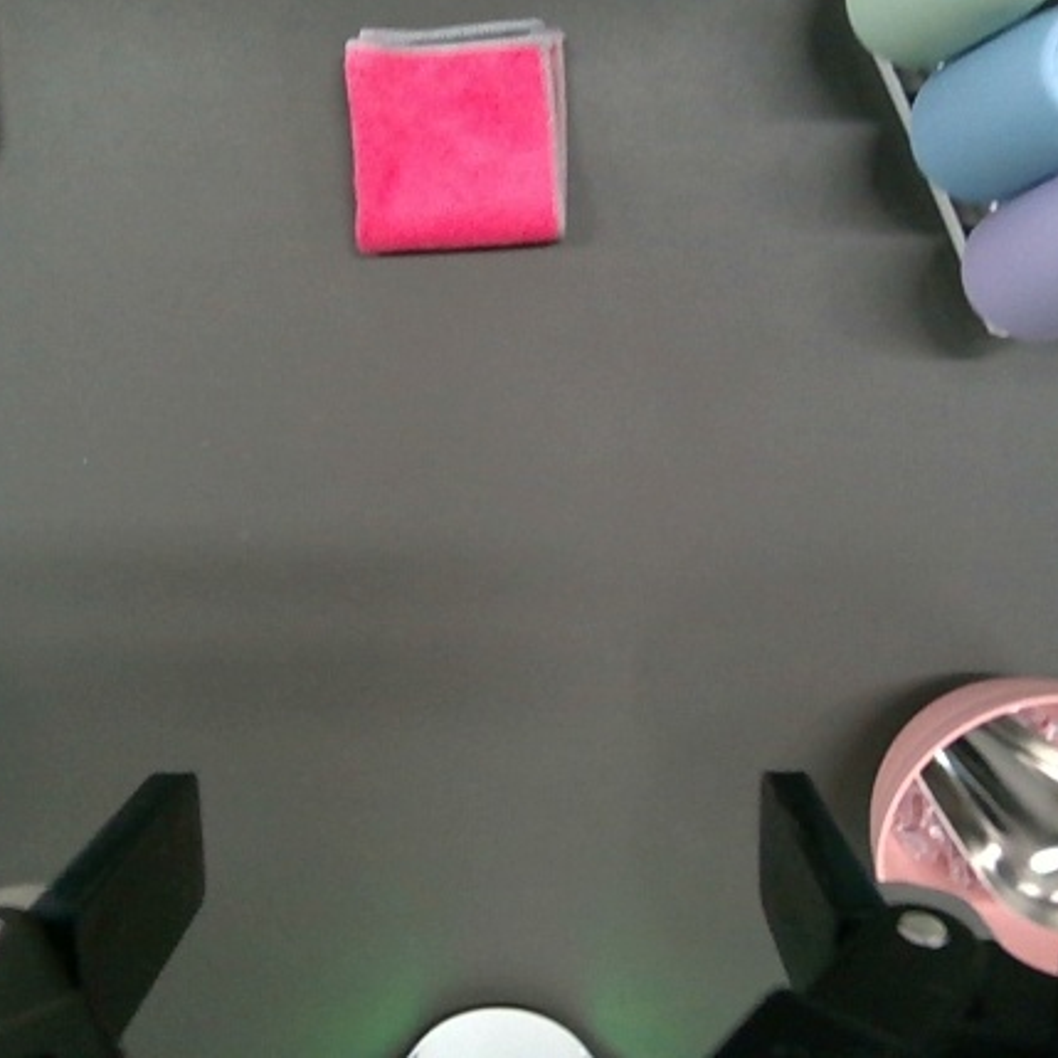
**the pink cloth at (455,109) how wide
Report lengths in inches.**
4.7

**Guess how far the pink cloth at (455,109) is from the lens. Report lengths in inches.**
21.0

